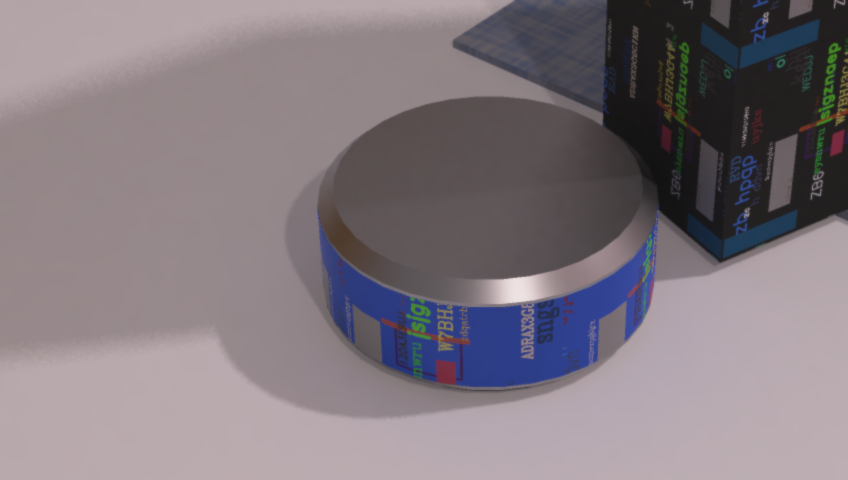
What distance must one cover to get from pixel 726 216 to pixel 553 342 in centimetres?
6.5

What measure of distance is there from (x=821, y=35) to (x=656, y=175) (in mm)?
63

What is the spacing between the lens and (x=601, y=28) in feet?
1.941

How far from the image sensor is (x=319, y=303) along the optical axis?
0.495m

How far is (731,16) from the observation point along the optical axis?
455 mm

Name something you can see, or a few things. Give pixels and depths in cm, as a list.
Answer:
- can (488,242): 45.6 cm

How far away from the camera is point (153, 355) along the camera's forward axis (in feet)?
1.576

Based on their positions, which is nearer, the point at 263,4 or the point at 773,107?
the point at 773,107

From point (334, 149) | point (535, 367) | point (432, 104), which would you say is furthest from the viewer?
point (334, 149)

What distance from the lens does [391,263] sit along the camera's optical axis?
0.451 m

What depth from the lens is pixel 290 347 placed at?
48.1 centimetres

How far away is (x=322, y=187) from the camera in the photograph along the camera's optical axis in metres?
0.481

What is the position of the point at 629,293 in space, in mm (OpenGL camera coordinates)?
(50, -13, -464)

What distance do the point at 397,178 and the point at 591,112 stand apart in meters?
0.102

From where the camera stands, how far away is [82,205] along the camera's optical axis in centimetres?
53.1

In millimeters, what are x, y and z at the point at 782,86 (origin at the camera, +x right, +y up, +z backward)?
(89, 38, -473)

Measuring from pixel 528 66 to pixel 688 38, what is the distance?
107 mm

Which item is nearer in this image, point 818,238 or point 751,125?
point 751,125
